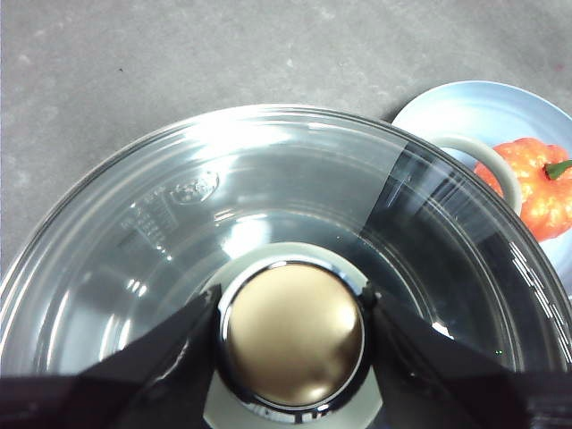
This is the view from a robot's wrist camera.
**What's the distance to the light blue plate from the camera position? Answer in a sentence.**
Looking through the camera, the light blue plate is about 36.9 cm away.

